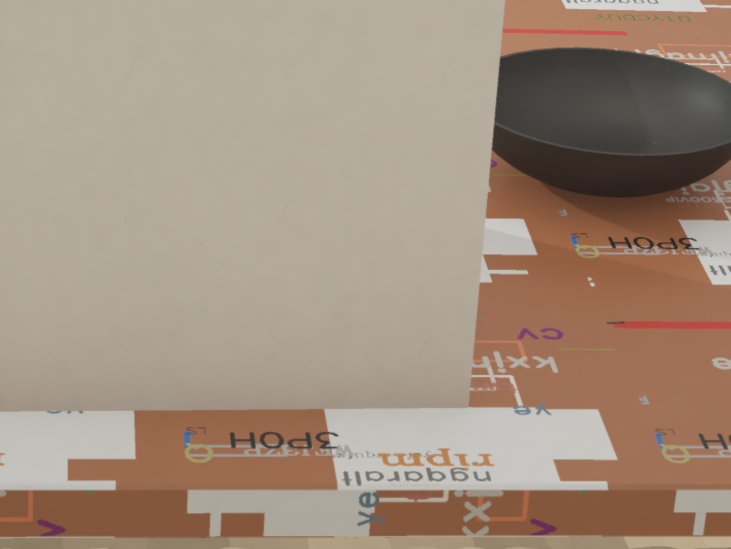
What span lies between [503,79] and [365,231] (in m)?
0.410

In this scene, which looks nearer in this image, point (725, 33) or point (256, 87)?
point (256, 87)

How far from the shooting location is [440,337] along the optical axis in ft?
3.980

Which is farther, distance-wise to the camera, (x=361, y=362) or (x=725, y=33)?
(x=725, y=33)

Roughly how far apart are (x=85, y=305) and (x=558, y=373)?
26.2 cm

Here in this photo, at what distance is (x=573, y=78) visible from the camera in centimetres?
159.1

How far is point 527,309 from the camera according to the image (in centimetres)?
134.2

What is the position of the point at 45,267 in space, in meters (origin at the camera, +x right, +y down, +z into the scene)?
(-0.157, -0.003, 1.169)

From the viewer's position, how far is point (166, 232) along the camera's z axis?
3.834 ft

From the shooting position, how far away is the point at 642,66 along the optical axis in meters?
1.588

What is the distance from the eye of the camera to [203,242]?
3.849 feet

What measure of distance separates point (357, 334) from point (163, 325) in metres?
0.098

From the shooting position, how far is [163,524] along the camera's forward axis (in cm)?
115.3

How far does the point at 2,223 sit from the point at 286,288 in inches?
5.68

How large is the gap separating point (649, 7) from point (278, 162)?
735mm

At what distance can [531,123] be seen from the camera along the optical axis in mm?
1567

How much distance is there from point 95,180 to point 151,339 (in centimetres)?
9.1

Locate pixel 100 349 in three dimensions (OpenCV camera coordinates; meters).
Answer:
(-0.132, 0.037, 1.192)

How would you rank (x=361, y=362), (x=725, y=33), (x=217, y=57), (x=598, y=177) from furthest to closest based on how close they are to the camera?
(x=725, y=33), (x=598, y=177), (x=361, y=362), (x=217, y=57)

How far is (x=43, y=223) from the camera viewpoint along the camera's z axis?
1158mm

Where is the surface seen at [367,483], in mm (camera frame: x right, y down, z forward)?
(1, 101, 1158)

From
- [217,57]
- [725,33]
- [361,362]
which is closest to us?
[217,57]

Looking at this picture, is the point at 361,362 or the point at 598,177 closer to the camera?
the point at 361,362
